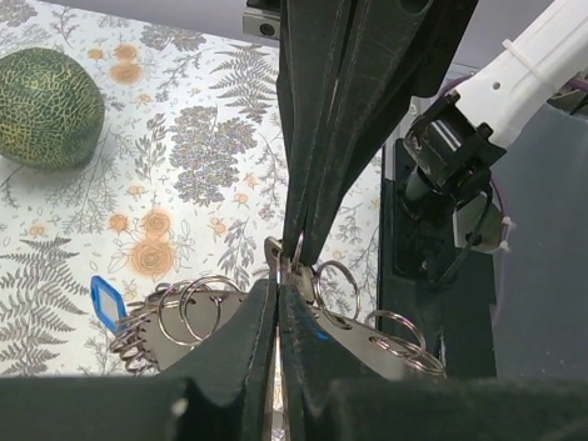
Say the depth of the point at (10, 236). I need it in cm. -> Approximately 48.5 cm.
Say the depth of the point at (174, 250). I need it in cm. -> Approximately 50.6 cm.
Say the depth of the point at (524, 141). I need it in cm. -> Approximately 68.5 cm.
Say the depth of the point at (39, 30). I need it in cm. -> Approximately 66.0 cm.
Say the depth of the point at (10, 305). I need it in cm. -> Approximately 44.6 cm.
Say the depth of the point at (58, 382). I need it in cm. -> Approximately 3.3 cm.
i need the depth for the point at (238, 242)
I need it in cm. -> Approximately 52.3 cm.
